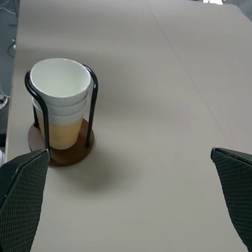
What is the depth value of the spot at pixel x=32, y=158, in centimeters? roughly 8.3cm
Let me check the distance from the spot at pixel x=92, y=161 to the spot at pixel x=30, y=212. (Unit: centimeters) roughly 28.2cm
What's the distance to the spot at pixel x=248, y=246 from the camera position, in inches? roughly 3.2in
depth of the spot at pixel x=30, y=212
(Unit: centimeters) roughly 7.6cm
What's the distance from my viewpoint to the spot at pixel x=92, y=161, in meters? roughly 0.356m
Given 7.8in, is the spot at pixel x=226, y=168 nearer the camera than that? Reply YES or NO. YES
